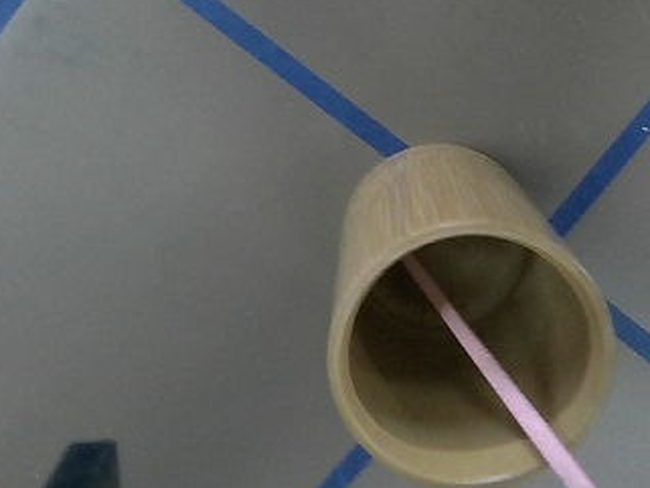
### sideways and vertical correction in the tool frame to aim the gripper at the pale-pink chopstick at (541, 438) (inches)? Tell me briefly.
You'd move 1.9 inches to the right and 1.7 inches down.

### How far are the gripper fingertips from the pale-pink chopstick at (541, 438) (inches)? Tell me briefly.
4.8 inches in a straight line.

